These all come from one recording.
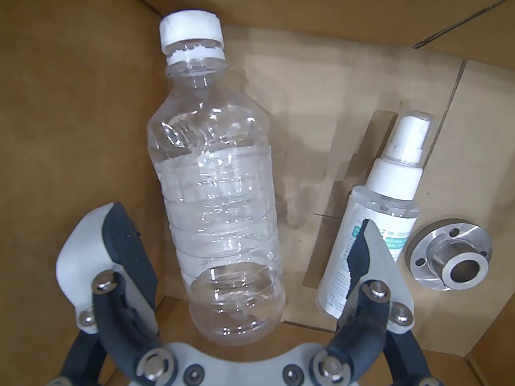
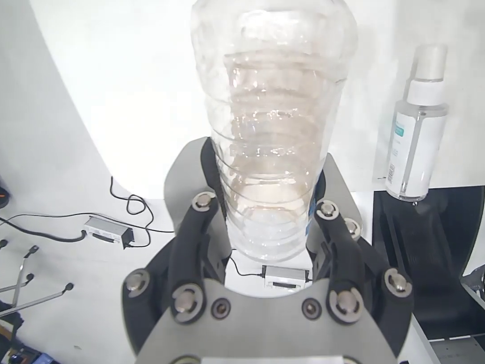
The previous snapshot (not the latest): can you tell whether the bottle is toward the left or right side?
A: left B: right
B: right

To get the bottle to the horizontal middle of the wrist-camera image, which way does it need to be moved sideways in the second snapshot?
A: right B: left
B: left

